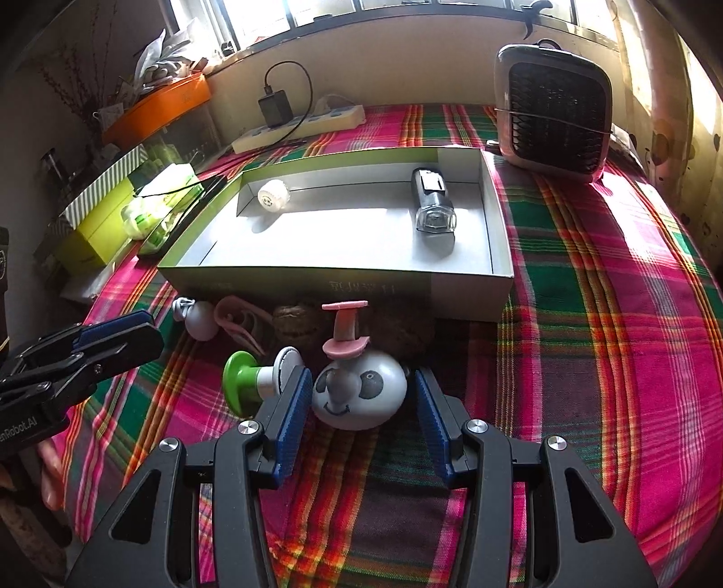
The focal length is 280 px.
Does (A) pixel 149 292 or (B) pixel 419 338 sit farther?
(A) pixel 149 292

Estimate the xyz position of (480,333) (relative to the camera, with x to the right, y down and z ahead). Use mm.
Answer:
(63, 16, 135)

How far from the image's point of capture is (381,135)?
33.6 centimetres

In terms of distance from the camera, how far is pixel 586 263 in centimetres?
14.2

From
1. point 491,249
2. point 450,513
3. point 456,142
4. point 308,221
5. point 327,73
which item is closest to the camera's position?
point 450,513

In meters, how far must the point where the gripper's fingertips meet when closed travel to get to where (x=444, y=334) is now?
0.049

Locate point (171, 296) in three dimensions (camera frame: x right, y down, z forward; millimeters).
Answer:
(-174, -6, 214)

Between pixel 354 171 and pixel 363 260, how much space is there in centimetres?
10.8

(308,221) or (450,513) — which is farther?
(308,221)

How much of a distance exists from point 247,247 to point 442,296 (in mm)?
171

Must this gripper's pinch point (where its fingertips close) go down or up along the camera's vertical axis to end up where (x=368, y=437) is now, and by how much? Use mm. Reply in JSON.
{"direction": "down", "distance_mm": 24}

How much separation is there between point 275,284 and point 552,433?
6.39 inches

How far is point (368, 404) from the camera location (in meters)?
0.104

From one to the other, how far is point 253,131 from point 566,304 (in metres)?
0.576

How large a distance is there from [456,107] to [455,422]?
0.518 metres

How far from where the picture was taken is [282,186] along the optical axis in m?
0.235

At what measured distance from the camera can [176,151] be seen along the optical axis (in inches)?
16.86

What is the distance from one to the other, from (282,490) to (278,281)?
0.357 ft

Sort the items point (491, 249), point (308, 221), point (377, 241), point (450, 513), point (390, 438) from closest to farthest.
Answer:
point (450, 513) → point (390, 438) → point (491, 249) → point (377, 241) → point (308, 221)

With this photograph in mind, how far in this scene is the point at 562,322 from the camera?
125mm

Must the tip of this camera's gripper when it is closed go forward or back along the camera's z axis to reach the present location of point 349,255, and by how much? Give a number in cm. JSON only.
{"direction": "forward", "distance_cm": 5.9}

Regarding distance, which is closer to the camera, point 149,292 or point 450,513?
point 450,513

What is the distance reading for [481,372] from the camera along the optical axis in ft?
0.402

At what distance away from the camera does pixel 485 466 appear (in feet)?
0.194

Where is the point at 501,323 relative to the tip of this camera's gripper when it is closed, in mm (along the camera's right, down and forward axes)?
(75, -26, 5)

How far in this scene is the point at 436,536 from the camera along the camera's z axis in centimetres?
8.1

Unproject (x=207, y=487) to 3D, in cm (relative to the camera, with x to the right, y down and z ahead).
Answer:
(-8.2, 9.9, 10.8)
